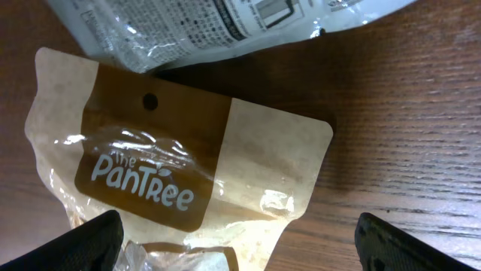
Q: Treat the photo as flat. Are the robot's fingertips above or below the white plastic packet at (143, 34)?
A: below
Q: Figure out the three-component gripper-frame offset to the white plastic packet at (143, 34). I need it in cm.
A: 4.0 to the left, then 6.7 up, then 3.7 forward
